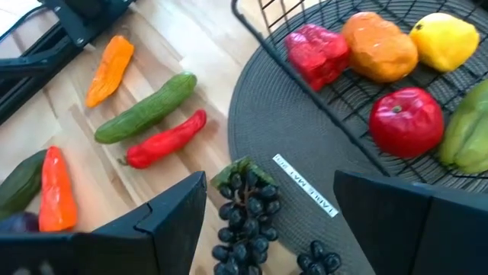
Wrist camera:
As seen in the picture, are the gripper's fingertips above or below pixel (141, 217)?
In the picture, the gripper's fingertips are above pixel (141, 217).
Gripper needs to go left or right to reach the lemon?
Right, no doubt.
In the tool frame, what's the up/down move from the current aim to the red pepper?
It's 4.7 centimetres up.
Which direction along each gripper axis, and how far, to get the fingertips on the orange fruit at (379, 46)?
The gripper should go 13.0 centimetres to the right, 5.6 centimetres up and 18.8 centimetres forward.
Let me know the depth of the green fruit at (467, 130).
22.2 centimetres, roughly.
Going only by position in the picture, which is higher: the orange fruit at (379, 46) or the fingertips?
In the picture, the orange fruit at (379, 46) appears higher than the fingertips.
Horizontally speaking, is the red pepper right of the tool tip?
Yep
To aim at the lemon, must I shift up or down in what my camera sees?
It's up.
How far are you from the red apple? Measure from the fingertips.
About 18.6 centimetres straight-line.
